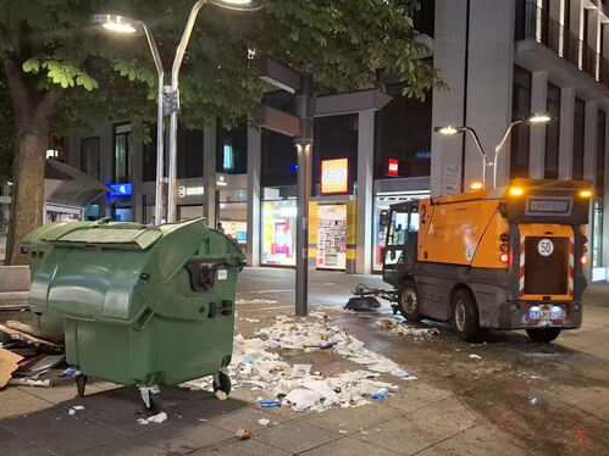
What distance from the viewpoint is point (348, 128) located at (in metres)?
22.9

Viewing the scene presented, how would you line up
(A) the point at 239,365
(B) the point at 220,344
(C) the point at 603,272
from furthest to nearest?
(C) the point at 603,272 > (A) the point at 239,365 > (B) the point at 220,344

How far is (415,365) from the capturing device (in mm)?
7490

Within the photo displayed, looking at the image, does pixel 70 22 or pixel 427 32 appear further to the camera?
pixel 427 32

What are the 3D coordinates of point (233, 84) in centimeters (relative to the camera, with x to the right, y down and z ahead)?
(-118, -240, 1008)

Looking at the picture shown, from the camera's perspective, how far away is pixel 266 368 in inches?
269

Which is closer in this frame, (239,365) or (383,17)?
(239,365)

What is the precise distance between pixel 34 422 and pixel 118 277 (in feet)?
4.60

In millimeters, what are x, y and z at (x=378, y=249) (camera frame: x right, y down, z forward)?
(2744, 788, 22168)

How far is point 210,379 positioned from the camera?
640cm

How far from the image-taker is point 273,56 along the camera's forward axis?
34.8 feet

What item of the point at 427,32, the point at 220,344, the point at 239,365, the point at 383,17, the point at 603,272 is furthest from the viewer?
the point at 603,272

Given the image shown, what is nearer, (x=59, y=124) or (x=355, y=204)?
(x=59, y=124)

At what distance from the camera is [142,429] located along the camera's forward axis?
4838 millimetres

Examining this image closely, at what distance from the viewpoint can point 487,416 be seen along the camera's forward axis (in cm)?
544

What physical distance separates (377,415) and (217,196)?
2286cm

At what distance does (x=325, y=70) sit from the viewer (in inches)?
400

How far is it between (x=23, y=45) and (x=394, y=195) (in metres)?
14.5

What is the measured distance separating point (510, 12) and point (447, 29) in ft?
6.53

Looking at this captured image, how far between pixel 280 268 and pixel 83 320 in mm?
20264

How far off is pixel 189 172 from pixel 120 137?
6091 millimetres

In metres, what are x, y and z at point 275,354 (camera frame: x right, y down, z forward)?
(-0.38, 1.62, 7.73)

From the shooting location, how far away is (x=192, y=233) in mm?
5183
